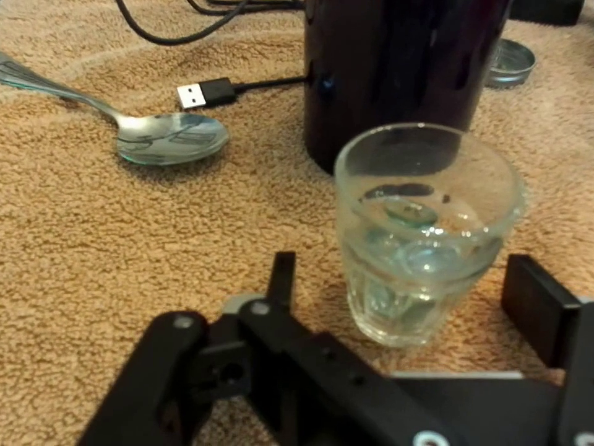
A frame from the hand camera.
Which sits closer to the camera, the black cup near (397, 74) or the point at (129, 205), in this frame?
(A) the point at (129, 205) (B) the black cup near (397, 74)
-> B
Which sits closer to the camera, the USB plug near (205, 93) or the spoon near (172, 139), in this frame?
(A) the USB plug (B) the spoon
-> B
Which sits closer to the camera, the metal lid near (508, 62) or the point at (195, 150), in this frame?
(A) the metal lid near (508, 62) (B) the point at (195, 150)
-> B
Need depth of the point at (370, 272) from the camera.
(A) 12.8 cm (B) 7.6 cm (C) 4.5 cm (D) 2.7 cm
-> A
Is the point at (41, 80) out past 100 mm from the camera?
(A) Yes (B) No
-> A
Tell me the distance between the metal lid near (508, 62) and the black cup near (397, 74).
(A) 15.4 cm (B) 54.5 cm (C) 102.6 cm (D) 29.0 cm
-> A
